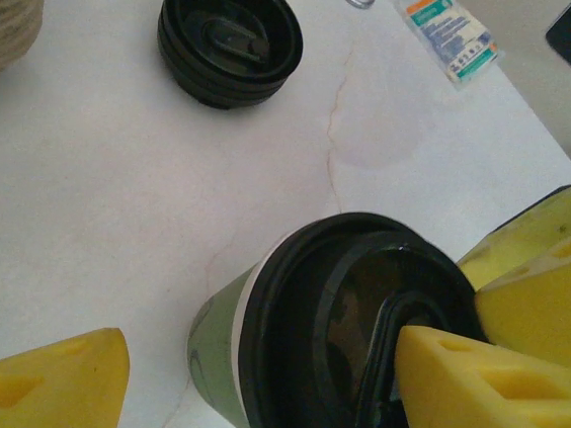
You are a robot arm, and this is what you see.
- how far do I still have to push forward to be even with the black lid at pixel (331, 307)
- 0.5 inches
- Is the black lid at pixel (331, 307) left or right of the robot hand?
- Right
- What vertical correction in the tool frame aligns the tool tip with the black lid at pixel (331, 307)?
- Up by 0.1 inches
